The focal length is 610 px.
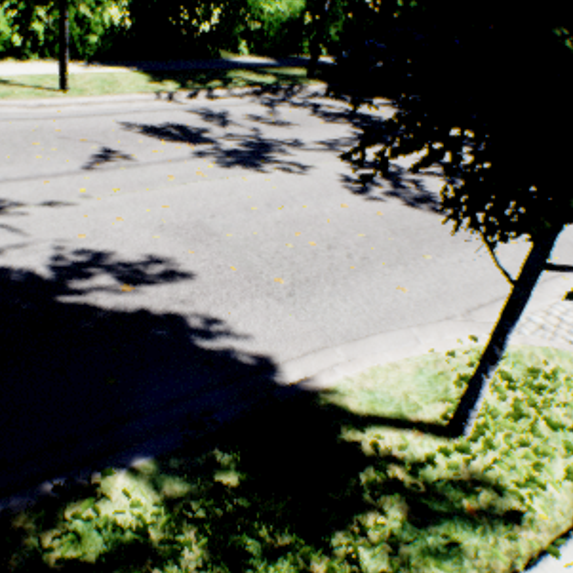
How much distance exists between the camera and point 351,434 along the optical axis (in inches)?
197

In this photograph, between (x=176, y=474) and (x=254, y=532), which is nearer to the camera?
(x=254, y=532)

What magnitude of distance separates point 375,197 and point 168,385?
5.74 meters

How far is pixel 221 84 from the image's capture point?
14.6 metres

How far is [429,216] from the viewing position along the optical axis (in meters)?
9.57

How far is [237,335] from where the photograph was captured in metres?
6.05

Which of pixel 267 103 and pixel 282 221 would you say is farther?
pixel 267 103

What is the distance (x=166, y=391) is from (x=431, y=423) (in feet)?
7.25

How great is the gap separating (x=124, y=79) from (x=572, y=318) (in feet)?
35.3

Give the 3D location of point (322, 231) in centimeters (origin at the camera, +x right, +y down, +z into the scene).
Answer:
(44, -77, 845)

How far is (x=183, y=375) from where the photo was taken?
17.7 ft

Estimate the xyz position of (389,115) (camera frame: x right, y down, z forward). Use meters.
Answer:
(2.32, -4.09, 14.79)

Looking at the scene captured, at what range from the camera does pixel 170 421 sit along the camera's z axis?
488cm

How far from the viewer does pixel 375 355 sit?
19.8 feet

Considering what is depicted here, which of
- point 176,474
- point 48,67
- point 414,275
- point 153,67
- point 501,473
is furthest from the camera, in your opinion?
point 153,67

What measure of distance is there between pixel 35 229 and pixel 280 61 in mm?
12966

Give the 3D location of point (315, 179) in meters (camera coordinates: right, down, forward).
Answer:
(0.40, -1.78, 10.16)

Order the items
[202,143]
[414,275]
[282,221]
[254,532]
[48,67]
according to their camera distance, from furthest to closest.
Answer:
1. [48,67]
2. [202,143]
3. [282,221]
4. [414,275]
5. [254,532]

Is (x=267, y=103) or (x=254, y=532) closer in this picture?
(x=254, y=532)

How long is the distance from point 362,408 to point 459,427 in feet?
2.50

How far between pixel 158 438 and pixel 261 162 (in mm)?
6814

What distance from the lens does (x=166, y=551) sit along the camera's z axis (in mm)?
3696

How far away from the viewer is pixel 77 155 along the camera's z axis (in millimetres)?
9446
